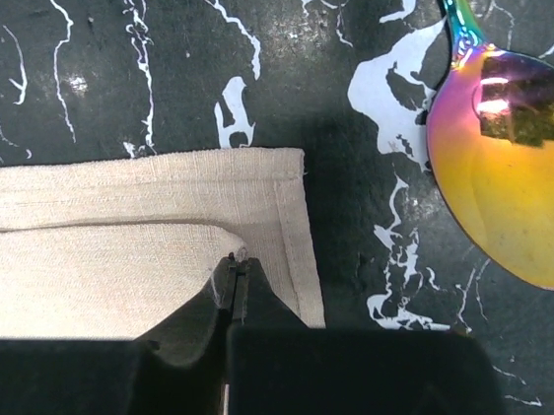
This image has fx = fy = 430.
Where does the plain tan woven cloth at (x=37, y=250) sit laterally compared with the fingertips? In mm, please.
Left: 88 mm.
Robot self-check: advance 50 mm in gripper direction; still short of the plain tan woven cloth?
No.
Say whether the spoon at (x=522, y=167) is less than 46 mm from the pincer tips.
No.
